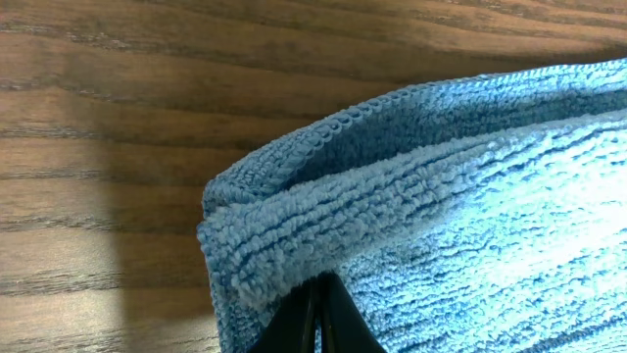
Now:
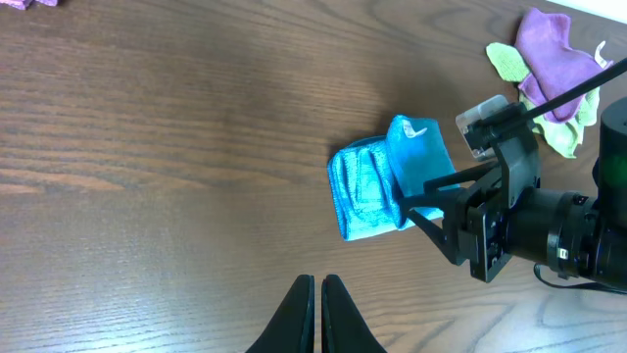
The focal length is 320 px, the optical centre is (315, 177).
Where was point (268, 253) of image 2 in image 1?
out of view
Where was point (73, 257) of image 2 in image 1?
out of view
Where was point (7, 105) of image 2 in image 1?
out of view
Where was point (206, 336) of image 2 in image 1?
out of view
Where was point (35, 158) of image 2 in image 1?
out of view
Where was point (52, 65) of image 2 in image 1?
out of view
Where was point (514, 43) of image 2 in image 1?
out of view
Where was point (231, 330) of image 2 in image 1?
out of view
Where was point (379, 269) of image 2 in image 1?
out of view
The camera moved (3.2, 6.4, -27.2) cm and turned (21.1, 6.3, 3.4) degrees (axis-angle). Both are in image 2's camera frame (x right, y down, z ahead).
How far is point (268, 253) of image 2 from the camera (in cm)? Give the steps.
Same point in image 1: out of view, so can't triangulate
Estimated depth ≈ 32.9 cm
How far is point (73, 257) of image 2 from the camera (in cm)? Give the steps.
Same point in image 1: out of view, so can't triangulate
Estimated depth ≈ 26.8 cm
